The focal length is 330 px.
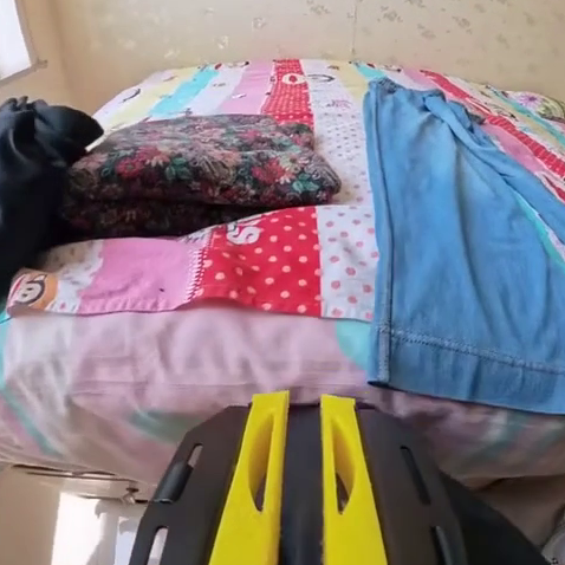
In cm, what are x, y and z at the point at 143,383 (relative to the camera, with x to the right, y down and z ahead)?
(-10.5, 6.9, 22.9)

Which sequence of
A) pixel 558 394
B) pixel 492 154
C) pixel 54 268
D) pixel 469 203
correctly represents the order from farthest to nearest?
pixel 492 154, pixel 469 203, pixel 54 268, pixel 558 394

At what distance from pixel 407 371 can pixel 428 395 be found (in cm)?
2.7

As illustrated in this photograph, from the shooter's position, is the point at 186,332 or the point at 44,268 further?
the point at 44,268

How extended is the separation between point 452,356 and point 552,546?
0.759m

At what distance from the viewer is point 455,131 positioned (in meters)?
0.584

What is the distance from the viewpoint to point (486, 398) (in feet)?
0.731

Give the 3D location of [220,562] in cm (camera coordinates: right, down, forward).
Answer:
(-1.5, 5.7, 5.2)

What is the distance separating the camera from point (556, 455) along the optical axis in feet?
0.849

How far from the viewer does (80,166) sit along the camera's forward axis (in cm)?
30.8

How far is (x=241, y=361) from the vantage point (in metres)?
0.229

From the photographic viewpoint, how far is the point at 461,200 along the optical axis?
14.94 inches

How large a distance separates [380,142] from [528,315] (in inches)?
13.92

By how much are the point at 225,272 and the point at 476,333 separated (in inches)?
7.84

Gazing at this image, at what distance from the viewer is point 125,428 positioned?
0.242 metres

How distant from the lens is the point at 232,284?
24.4cm

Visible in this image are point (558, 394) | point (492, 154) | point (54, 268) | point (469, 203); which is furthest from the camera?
point (492, 154)

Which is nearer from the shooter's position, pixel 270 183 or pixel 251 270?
pixel 251 270

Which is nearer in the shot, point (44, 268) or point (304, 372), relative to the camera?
point (304, 372)

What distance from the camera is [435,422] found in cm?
23.4

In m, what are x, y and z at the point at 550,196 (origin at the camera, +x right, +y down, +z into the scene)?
(0.387, -0.165, 0.414)

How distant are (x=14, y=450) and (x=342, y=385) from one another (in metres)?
0.356

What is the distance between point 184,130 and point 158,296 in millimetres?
272
